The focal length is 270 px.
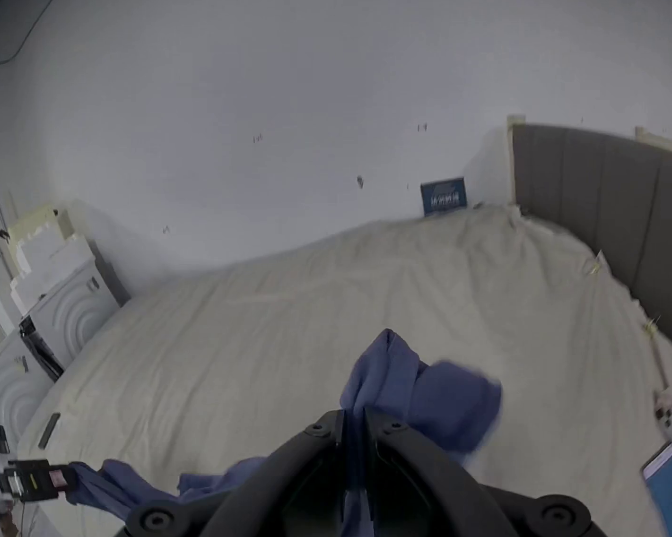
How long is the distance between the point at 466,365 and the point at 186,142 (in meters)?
1.27

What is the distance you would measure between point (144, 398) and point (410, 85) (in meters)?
1.25

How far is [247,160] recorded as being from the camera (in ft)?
3.31

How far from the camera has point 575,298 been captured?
1.176 ft

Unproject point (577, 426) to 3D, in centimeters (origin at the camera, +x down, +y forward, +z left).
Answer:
(19.1, 20.0, -30.1)

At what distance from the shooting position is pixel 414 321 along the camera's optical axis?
1.573 feet

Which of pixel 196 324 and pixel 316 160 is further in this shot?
pixel 316 160

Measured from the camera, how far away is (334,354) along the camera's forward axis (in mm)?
476

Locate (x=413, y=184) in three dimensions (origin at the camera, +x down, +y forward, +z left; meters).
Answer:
(-0.329, 0.982, -0.292)

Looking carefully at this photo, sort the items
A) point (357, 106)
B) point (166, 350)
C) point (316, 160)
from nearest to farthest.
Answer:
1. point (166, 350)
2. point (357, 106)
3. point (316, 160)

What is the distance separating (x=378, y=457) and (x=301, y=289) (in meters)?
0.68

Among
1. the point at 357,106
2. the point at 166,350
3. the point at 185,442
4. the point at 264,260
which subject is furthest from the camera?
the point at 264,260

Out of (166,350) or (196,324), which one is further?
(196,324)

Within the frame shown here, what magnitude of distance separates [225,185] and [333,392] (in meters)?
0.99

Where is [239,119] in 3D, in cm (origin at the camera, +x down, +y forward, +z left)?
(-59.3, 93.1, 39.0)

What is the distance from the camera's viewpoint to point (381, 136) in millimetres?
914

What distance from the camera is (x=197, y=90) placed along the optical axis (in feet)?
2.87

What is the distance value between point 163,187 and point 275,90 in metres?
0.69

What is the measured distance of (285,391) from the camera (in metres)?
0.43

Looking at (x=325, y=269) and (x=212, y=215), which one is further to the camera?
(x=212, y=215)

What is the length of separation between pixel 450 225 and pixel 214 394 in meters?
0.81

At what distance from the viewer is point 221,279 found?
1036mm

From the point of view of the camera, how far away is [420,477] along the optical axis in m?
0.05
